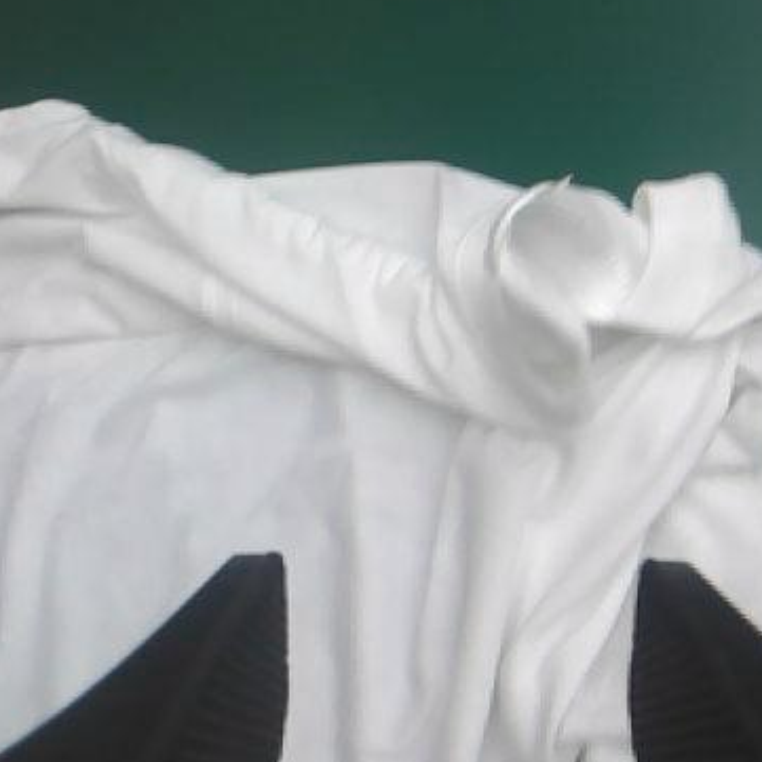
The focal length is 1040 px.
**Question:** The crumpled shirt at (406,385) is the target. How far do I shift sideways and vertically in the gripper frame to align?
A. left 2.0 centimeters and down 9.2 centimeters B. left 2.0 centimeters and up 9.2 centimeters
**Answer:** A

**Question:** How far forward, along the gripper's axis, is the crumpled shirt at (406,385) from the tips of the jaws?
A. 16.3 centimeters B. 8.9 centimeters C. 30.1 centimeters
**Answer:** C

